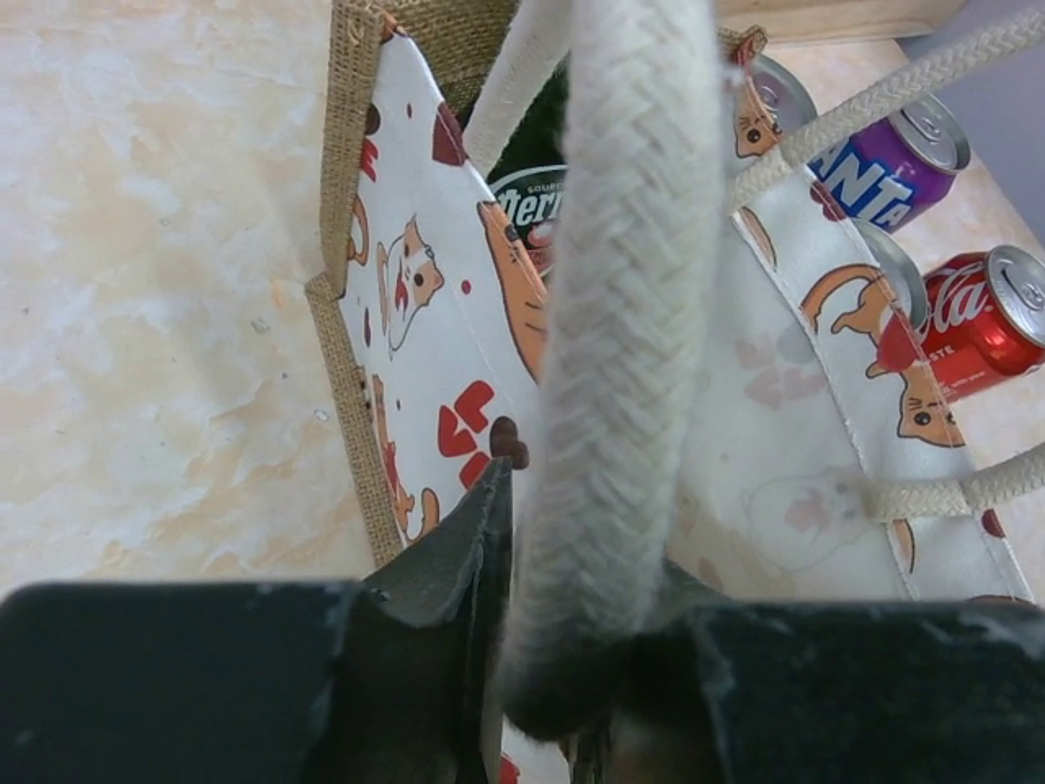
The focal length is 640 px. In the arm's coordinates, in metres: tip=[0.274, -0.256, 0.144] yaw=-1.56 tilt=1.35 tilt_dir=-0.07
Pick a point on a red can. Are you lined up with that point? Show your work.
Red can: at (982, 334)
Where the gripper would land if lowered straight down: (428, 574)
Gap right in the image ≈ 0.226 m
Gap up in the image ≈ 0.105 m
Image right, in the arm's axes = (cos(yaw), sin(yaw)) = (cos(-1.56), sin(-1.56)) = (0.011, -1.000)
Image up, in the arm's axes = (-sin(yaw), cos(yaw)) = (1.000, 0.011)
Move = gap right × image right + gap up × image up = 0.226 × (0.011, -1.000) + 0.105 × (1.000, 0.011) = (0.107, -0.225) m
Goal = tip + move = (0.274, -0.256) + (0.107, -0.225) = (0.381, -0.481) m
Length of the move = √(0.107² + (-0.225)²) = 0.249 m
Lined up (within 0.02 m)? 0.249 ≥ 0.02, so no
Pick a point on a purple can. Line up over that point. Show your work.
Purple can: at (893, 170)
Where the gripper would land if lowered straight down: (428, 574)
Gap right in the image ≈ 0.194 m
Gap up in the image ≈ 0.187 m
Image right, in the arm's axes = (cos(yaw), sin(yaw)) = (cos(-1.56), sin(-1.56)) = (0.011, -1.000)
Image up, in the arm's axes = (-sin(yaw), cos(yaw)) = (1.000, 0.011)
Move = gap right × image right + gap up × image up = 0.194 × (0.011, -1.000) + 0.187 × (1.000, 0.011) = (0.189, -0.192) m
Goal = tip + move = (0.274, -0.256) + (0.189, -0.192) = (0.463, -0.448) m
Length of the move = √(0.189² + (-0.192)²) = 0.269 m
Lined up already (within 0.02 m)? 0.269 ≥ 0.02, so no
